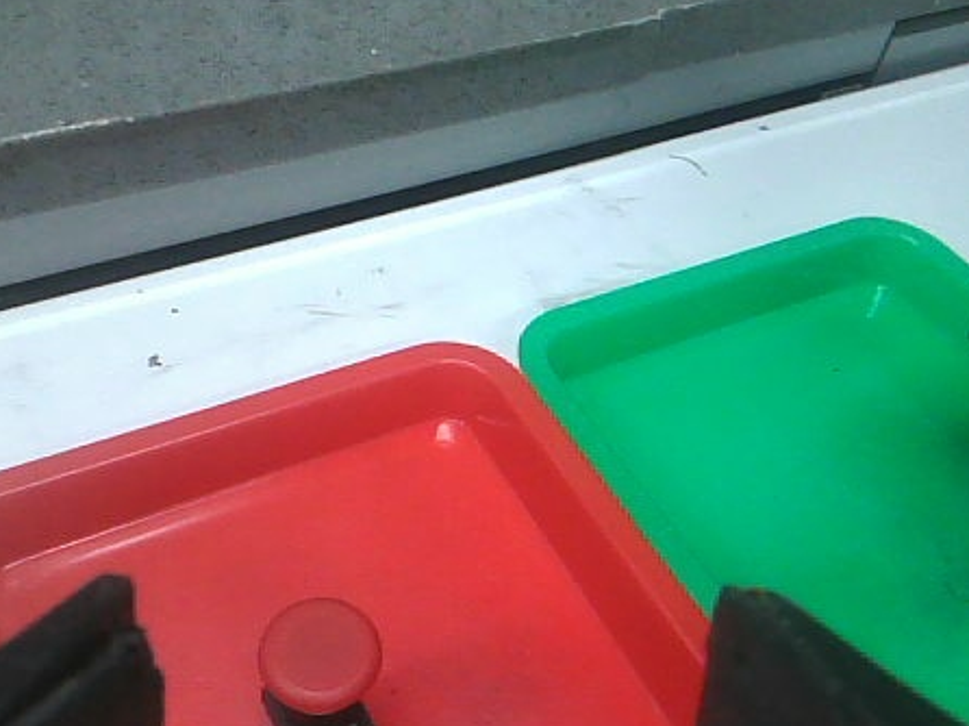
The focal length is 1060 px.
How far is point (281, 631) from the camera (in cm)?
32.9
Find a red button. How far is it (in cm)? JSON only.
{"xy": [320, 651], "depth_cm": 32.6}
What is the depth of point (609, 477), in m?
0.445
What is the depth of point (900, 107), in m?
0.723
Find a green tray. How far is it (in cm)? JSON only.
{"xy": [787, 405], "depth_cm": 52.2}
